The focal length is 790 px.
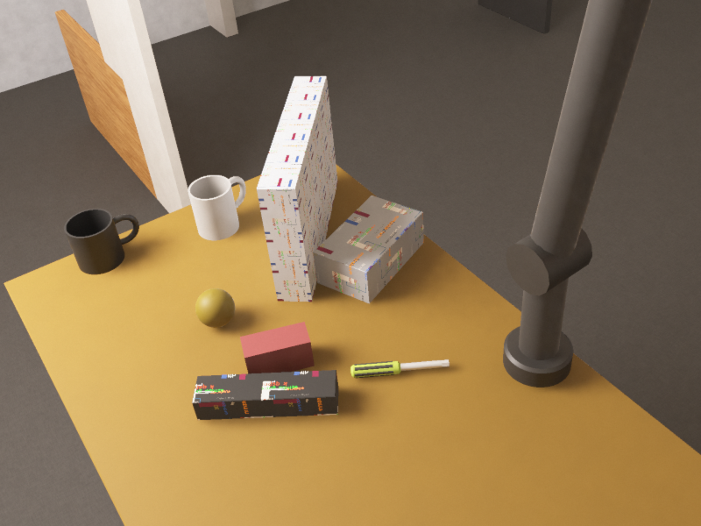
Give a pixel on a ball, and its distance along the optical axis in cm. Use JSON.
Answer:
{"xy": [215, 308], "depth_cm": 111.7}

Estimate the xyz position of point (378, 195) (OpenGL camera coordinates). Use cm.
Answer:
(10.1, 24.2, -282.7)

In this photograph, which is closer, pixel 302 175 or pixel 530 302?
pixel 530 302

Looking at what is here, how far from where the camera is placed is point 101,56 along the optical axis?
8.952 ft

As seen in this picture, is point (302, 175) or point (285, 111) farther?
point (285, 111)

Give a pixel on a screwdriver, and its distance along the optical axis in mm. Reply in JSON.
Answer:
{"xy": [392, 367], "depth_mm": 1050}

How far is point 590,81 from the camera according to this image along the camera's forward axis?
0.73 meters

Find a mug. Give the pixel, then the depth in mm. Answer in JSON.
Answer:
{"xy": [218, 209], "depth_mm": 1273}

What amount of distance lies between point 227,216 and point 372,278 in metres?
0.29

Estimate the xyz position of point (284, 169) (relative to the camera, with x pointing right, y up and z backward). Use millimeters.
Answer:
(-90, 127, -1082)

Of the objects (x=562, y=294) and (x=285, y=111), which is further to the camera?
(x=285, y=111)

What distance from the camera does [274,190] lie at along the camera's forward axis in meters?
1.05

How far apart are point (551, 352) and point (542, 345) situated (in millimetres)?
21

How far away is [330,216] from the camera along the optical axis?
1.33 m

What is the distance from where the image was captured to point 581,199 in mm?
835

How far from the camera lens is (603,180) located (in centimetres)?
279.2

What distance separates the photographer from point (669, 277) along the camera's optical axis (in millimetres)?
2395

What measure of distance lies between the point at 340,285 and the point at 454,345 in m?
0.20

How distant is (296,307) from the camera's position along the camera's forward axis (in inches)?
46.24

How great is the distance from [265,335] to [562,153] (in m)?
0.47

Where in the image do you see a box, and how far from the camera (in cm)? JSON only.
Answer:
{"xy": [299, 188], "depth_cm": 107.1}
